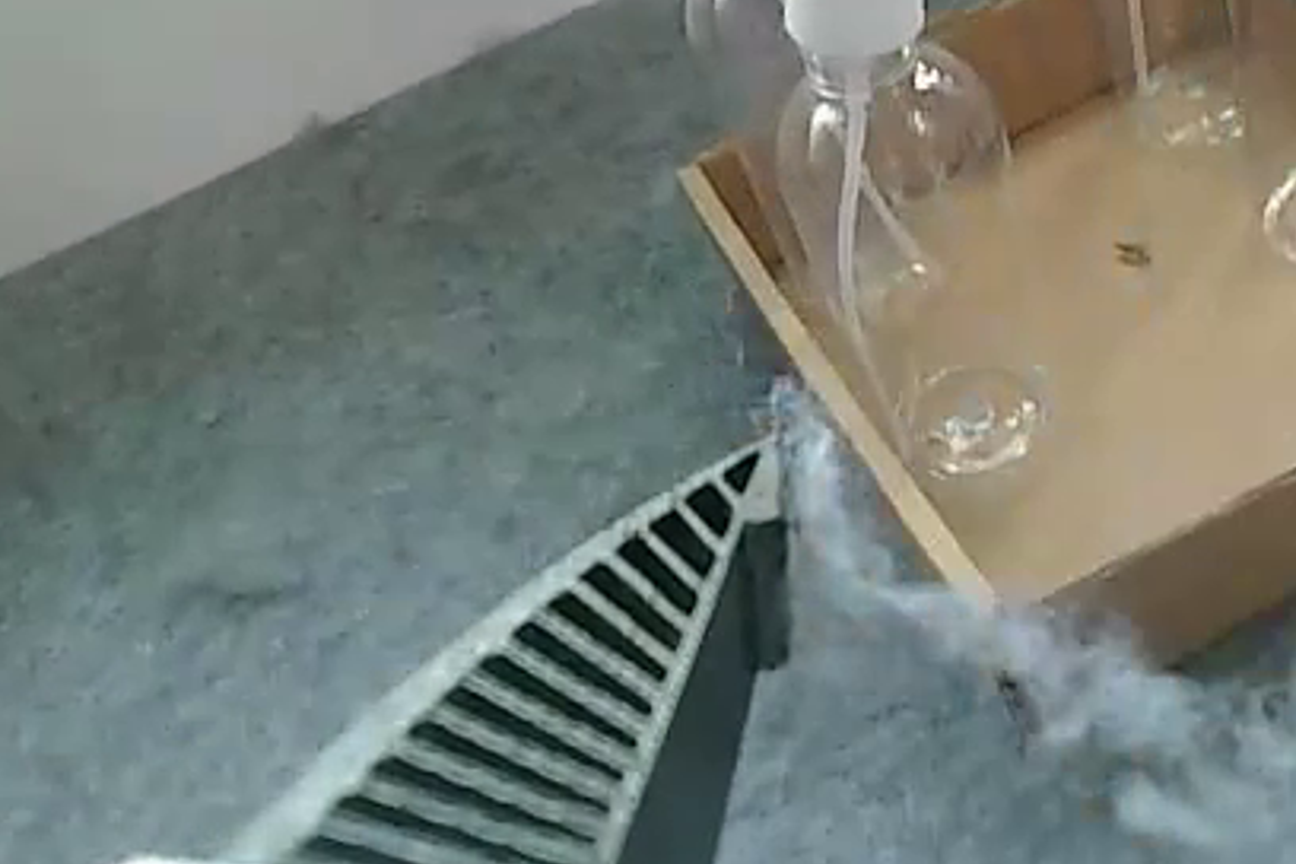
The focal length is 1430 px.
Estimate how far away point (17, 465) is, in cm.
39.0
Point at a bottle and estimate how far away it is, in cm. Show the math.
Position in the image: (894, 138)
Endpoints: (780, 139), (997, 109)
Size in pixels = √((997 - 780)² + (139 - 109)²) = 219 px
Physical size ≈ 3.9 cm
Depth = focal length · physical size / size in pixels = 1430 · 3.9 / 219 = 25.5 cm
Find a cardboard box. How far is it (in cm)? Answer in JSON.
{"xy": [1265, 414], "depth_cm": 28.7}
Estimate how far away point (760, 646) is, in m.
0.124
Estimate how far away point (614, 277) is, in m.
0.377
